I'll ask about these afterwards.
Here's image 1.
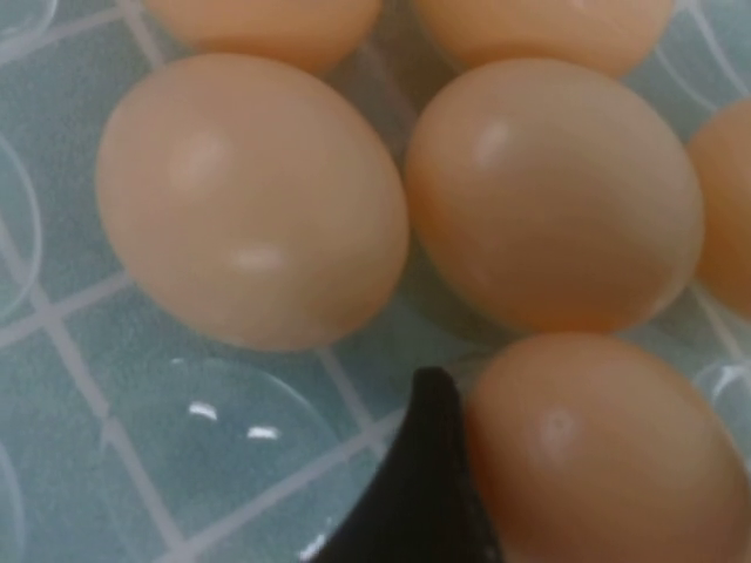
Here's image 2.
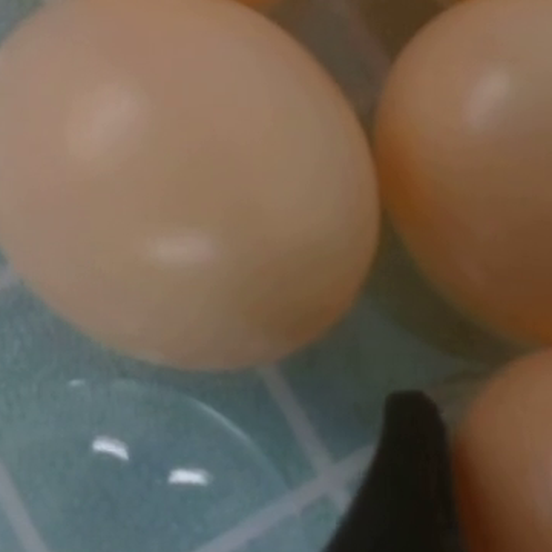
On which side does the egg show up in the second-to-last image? left
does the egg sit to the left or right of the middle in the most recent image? left
